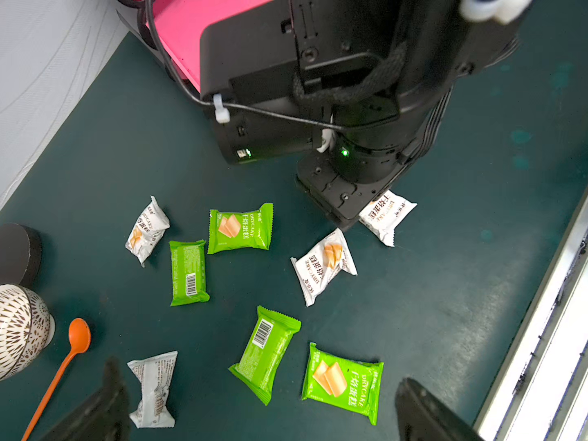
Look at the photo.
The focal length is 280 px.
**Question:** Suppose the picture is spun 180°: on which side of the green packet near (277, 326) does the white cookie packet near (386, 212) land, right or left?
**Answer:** left

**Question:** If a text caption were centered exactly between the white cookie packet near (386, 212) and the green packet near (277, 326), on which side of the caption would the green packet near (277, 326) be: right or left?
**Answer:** left

